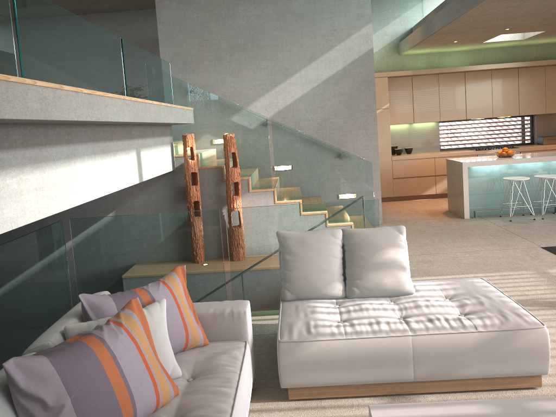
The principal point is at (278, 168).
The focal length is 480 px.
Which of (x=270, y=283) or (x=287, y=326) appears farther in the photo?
(x=270, y=283)

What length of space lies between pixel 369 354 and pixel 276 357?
90 cm

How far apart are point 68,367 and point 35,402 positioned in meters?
0.15

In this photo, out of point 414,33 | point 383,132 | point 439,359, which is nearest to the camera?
point 439,359

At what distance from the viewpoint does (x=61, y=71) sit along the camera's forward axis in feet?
10.2

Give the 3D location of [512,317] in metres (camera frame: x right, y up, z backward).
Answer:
(1.41, -0.90, -2.90)

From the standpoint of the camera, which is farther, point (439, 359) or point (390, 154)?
point (390, 154)

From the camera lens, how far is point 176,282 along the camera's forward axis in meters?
2.82

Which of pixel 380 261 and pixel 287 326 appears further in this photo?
pixel 380 261

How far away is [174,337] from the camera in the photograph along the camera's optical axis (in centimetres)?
266

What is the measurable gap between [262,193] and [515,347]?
384cm

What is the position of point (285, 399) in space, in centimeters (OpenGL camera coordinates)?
(4, -141, -292)

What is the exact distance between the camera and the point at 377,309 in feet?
10.4

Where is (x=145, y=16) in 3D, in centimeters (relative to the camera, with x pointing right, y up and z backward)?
(-278, 318, -1007)

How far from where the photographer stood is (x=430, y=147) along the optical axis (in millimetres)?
10118

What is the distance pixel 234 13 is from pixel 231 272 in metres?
4.59

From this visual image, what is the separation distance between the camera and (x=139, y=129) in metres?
4.87

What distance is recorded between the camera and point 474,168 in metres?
7.65

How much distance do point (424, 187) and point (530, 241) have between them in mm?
3624

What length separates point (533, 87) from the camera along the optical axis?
9564 mm

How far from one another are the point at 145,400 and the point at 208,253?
2.16 metres

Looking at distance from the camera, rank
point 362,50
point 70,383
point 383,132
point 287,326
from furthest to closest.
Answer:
point 383,132 > point 362,50 > point 287,326 > point 70,383

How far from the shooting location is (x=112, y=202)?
628 centimetres
